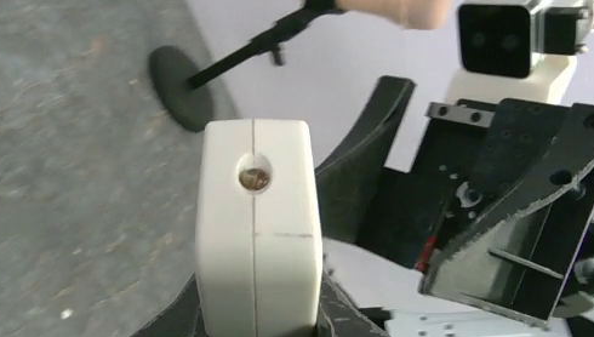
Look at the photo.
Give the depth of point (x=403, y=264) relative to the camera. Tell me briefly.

28.3 cm from the camera.

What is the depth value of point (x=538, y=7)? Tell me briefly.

Maybe 27.3 cm.

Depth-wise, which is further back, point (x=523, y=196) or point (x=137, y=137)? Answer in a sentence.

I'd go with point (x=137, y=137).

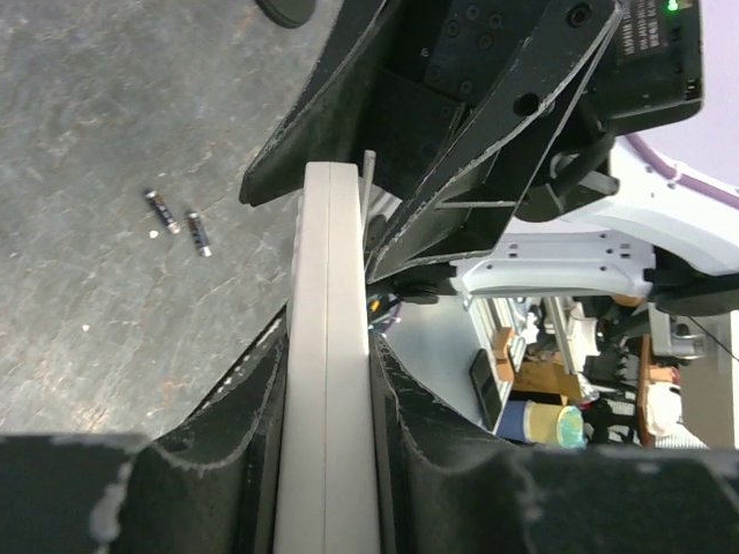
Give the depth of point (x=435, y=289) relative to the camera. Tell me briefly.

57.4 cm from the camera.

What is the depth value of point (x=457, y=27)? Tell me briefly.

Maybe 20.0 cm.

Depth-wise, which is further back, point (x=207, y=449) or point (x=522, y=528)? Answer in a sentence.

I'd go with point (x=207, y=449).

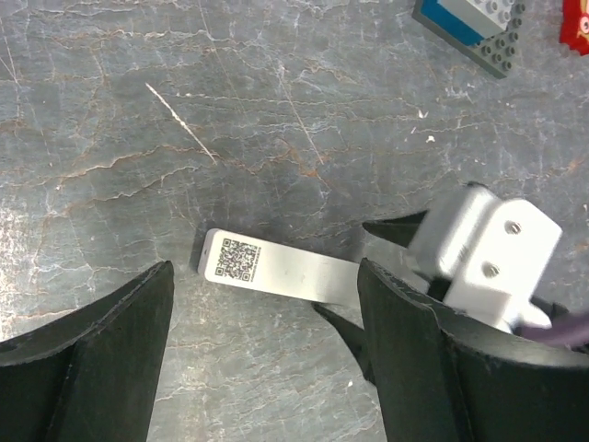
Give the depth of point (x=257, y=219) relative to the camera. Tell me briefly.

29.8 cm from the camera.

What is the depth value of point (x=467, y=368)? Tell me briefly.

Maybe 7.0 cm.

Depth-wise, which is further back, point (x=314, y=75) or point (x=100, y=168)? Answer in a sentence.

I'd go with point (x=314, y=75).

